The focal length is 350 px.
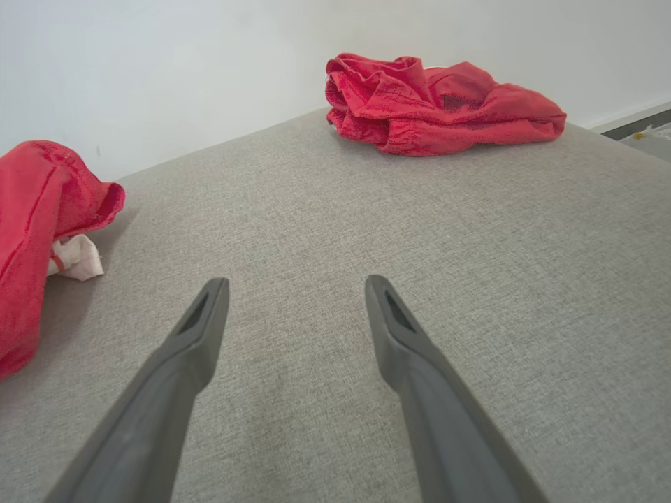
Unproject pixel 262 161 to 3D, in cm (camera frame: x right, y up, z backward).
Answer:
(-6.9, 8.4, -32.4)

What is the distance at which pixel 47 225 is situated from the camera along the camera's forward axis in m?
0.186

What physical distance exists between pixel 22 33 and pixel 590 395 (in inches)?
26.23

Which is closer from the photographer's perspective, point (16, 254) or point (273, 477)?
point (273, 477)

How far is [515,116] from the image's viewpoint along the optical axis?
0.271 meters

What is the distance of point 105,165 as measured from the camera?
524 mm

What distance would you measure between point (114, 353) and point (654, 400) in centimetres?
24.1

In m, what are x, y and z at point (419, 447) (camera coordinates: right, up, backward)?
(0.017, -0.040, -0.069)

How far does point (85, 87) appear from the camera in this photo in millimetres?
468

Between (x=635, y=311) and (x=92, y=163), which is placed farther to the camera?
(x=92, y=163)

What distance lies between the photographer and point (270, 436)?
134 mm

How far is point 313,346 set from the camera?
163mm

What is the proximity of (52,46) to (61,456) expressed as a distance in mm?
534

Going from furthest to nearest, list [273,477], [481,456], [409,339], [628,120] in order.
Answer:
[628,120] → [273,477] → [409,339] → [481,456]

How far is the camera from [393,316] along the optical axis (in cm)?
9.9

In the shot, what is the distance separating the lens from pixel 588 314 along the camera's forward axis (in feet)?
0.525

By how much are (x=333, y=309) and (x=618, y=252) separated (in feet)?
0.493

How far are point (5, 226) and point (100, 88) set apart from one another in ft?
1.323

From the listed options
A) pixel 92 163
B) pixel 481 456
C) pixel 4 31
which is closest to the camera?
pixel 481 456

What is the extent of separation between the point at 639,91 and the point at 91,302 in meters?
1.061

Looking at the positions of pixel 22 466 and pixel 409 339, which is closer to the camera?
pixel 409 339

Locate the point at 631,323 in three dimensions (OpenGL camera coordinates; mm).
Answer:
(129, -31, -155)

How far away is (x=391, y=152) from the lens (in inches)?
11.02
